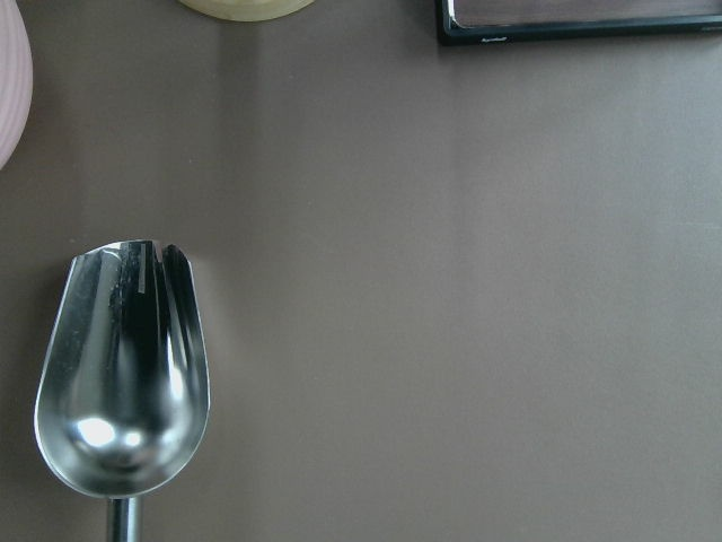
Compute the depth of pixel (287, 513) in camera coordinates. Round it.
34 centimetres.
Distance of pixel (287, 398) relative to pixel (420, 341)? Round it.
9 centimetres.
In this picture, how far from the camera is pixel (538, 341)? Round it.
35 centimetres.
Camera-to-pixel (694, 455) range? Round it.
35 centimetres.
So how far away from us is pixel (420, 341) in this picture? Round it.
34 centimetres.
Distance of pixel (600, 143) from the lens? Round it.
35 centimetres.
